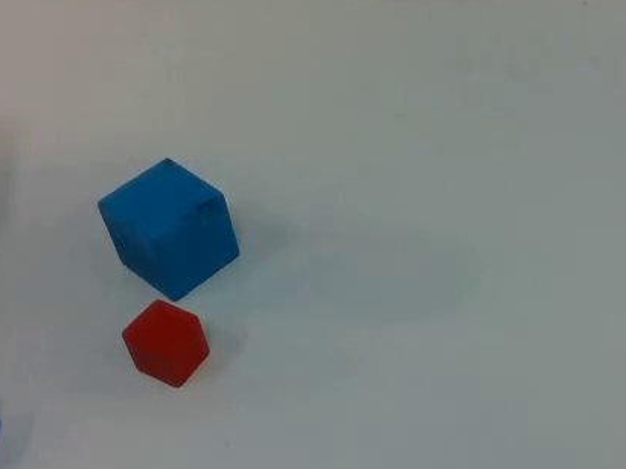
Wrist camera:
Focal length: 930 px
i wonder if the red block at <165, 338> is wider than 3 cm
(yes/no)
yes
